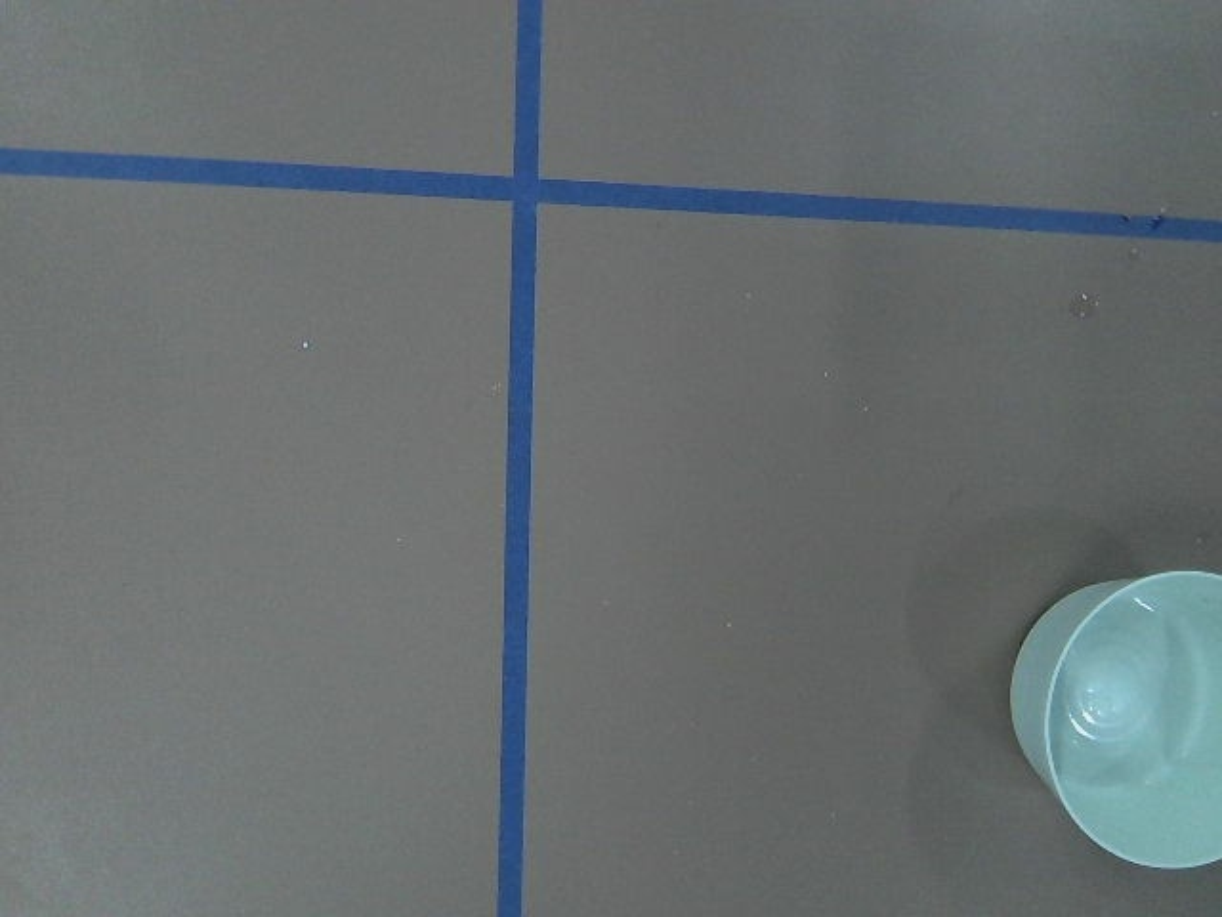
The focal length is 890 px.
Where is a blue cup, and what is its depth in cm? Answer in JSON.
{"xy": [1117, 669], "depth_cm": 39.9}
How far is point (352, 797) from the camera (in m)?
0.366
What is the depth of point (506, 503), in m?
0.371
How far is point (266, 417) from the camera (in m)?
0.360
